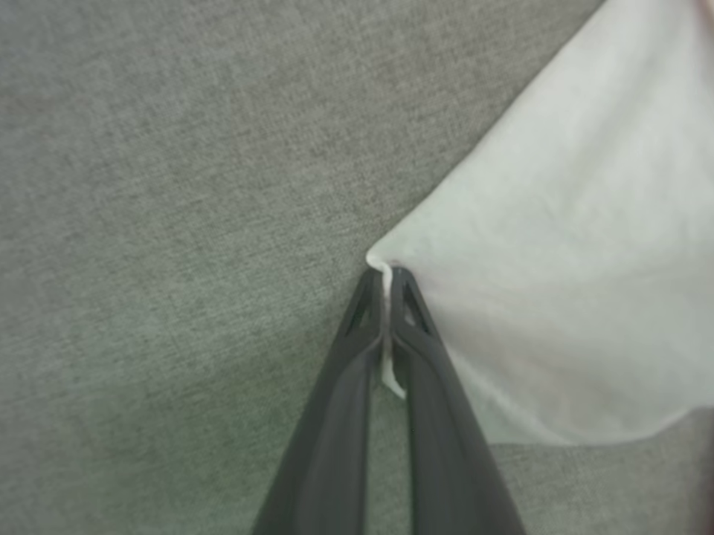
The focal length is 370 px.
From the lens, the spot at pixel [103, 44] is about 8.0 cm away.
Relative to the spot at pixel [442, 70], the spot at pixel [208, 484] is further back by 2.0 cm.
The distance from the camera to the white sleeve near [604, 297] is 8.9 cm.
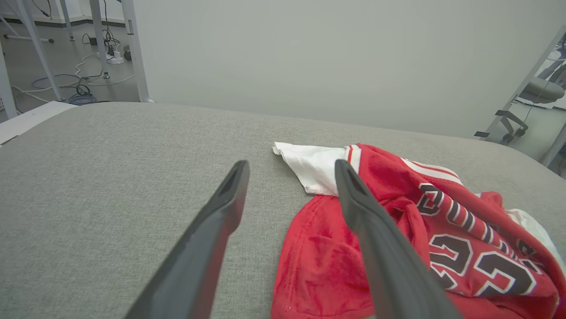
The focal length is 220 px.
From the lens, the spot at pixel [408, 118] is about 73.3 cm away.
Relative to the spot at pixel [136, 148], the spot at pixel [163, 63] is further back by 31.0 cm.
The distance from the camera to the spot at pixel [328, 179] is 25.0 cm.
